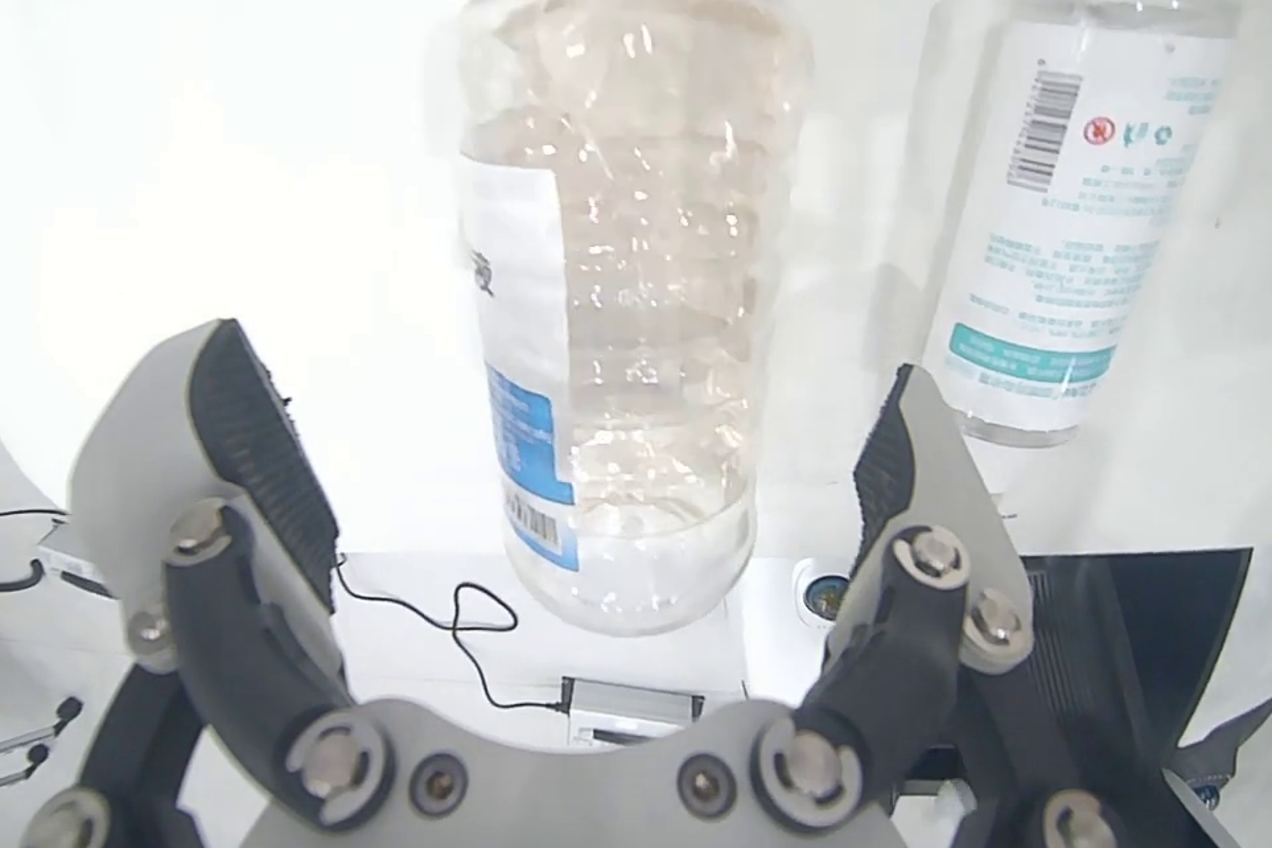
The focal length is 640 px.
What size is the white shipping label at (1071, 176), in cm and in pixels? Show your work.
Physical span ≈ 8.1 cm
Endpoints: (990, 421), (1120, 30)
Span in the image = √((1120 - 990)² + (421 - 30)²) = 412 px
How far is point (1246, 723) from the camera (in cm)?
61.5
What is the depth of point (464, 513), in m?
0.229
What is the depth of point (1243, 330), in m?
0.158
